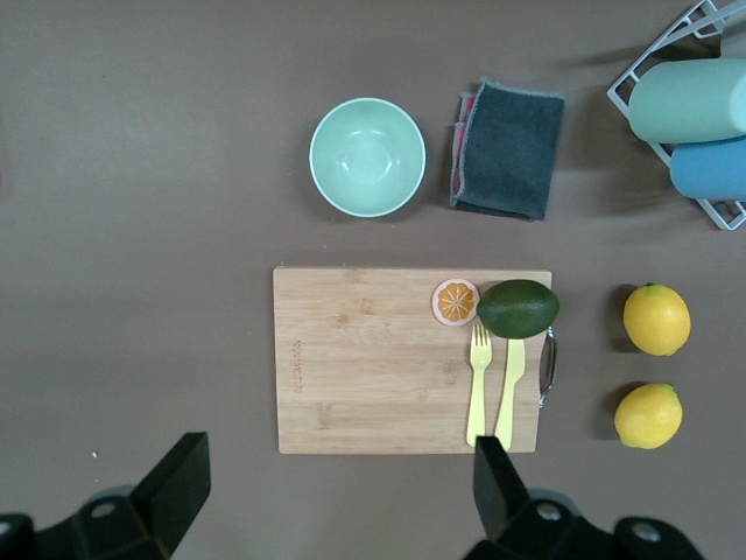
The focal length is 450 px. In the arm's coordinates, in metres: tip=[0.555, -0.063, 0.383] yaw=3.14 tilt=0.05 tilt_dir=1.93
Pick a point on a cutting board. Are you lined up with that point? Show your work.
Cutting board: pixel (374, 376)
Going straight down, the gripper lands at: (357, 280)
Gap right in the picture ~ 0.019 m
Gap up in the picture ~ -0.120 m
Picture right, in the arm's axes = (cos(yaw), sin(yaw)) = (cos(3.14), sin(3.14)) = (-1.000, 0.002)
Picture up, in the arm's axes = (-sin(yaw), cos(yaw)) = (-0.002, -1.000)
Move = gap right * picture right + gap up * picture up = 0.019 * (-1.000, 0.002) + (-0.120) * (-0.002, -1.000) = (-0.019, 0.120) m
Target = tip + move = (0.555, -0.063) + (-0.019, 0.120) = (0.536, 0.057) m
Length of the move = sqrt((-0.019)**2 + 0.120**2) = 0.121 m
Lined up (within 0.02 m)? 0.121 >= 0.02, so no
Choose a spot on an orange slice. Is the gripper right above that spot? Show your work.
Orange slice: pixel (455, 302)
Going straight down, the gripper lands at: (357, 280)
Gap right in the picture ~ 0.115 m
Gap up in the picture ~ -0.028 m
Picture right, in the arm's axes = (cos(yaw), sin(yaw)) = (cos(3.14), sin(3.14)) = (-1.000, 0.002)
Picture up, in the arm's axes = (-sin(yaw), cos(yaw)) = (-0.002, -1.000)
Move = gap right * picture right + gap up * picture up = 0.115 * (-1.000, 0.002) + (-0.028) * (-0.002, -1.000) = (-0.115, 0.028) m
Target = tip + move = (0.555, -0.063) + (-0.115, 0.028) = (0.440, -0.035) m
Length of the move = sqrt((-0.115)**2 + 0.028**2) = 0.118 m
Lined up (within 0.02 m)? 0.118 >= 0.02, so no
